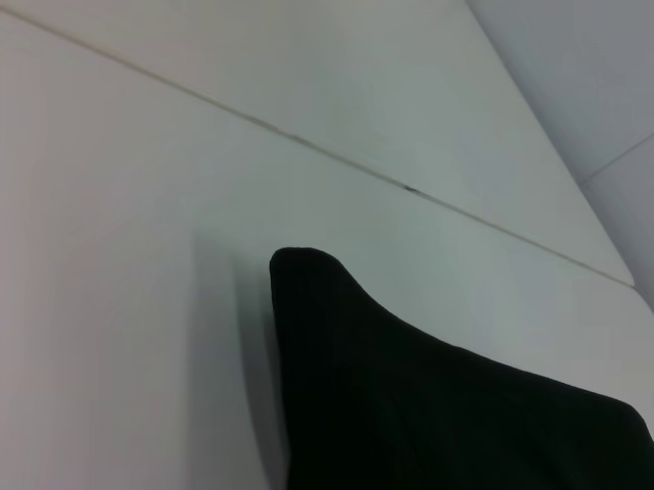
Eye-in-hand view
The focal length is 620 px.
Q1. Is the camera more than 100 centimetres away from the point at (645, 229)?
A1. No

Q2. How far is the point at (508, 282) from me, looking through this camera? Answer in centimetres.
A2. 46.1 centimetres, roughly.

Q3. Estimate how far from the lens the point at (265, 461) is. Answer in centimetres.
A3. Roughly 20.9 centimetres.

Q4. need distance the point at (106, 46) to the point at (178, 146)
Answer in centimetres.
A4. It's about 5.6 centimetres.

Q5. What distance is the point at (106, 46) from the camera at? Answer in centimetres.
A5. Approximately 27.9 centimetres.

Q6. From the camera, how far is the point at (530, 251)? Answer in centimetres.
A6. It's 54.0 centimetres away.

